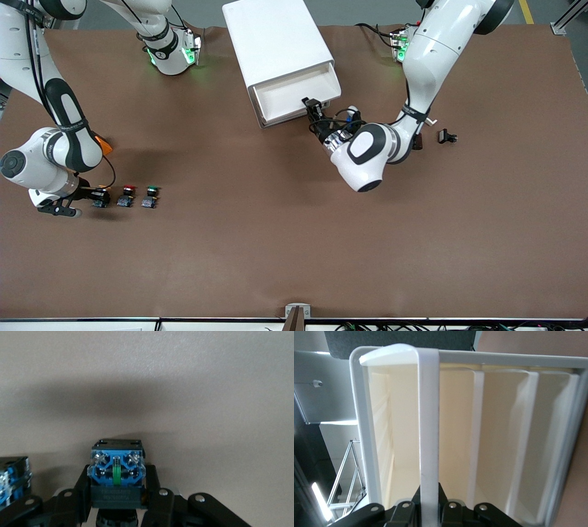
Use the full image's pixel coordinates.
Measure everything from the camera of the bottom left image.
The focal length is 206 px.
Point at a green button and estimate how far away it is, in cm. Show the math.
Position in the image: (116, 471)
Opposite edges: (117, 456), (117, 485)
Size in the image = 485 − 456 = 29 px
True size ≈ 1.8 cm
Depth = focal length × true size / size in the image = 206 × 1.8 / 29 = 12.8 cm
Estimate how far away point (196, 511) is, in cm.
10.0
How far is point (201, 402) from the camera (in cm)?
15.7
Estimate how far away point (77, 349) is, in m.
0.152
